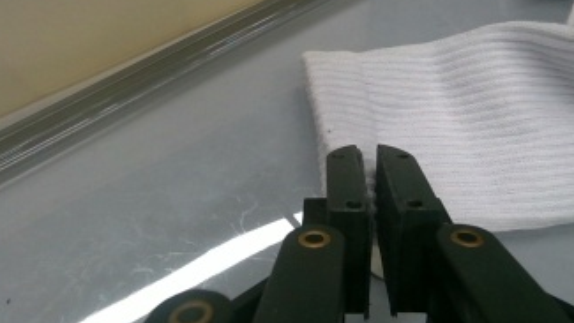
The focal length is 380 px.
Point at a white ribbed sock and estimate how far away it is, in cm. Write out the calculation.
Position in the image: (541, 113)
Edge pixels: (502, 23), (502, 228)
Size in the image = 228 − 23 = 205 px
True size ≈ 5.9 cm
Distance = focal length × true size / size in the image = 380 × 5.9 / 205 = 10.9 cm
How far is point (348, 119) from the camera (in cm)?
11.2
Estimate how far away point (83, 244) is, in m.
0.115
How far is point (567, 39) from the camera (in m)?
0.105
